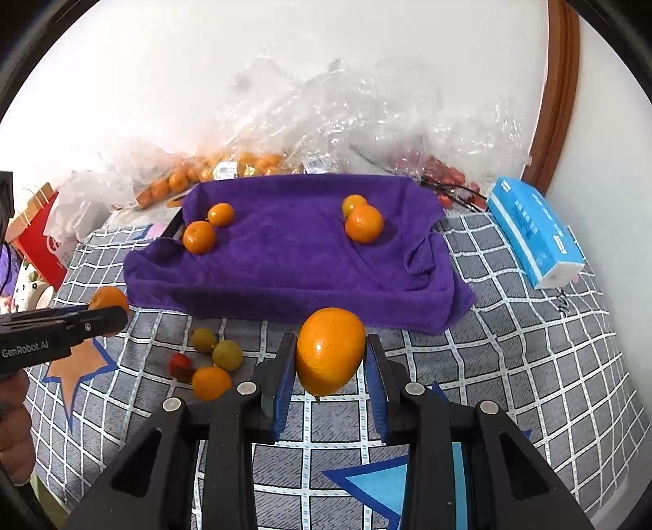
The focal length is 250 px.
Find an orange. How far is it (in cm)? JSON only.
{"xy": [331, 341], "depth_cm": 10.1}
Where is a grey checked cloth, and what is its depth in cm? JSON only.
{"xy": [533, 376], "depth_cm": 16.4}
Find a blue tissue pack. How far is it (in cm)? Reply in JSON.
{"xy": [544, 245], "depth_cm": 20.6}
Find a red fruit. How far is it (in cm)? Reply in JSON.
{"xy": [179, 367], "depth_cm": 17.7}
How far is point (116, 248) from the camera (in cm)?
30.5
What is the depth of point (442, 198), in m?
0.332
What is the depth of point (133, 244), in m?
0.309
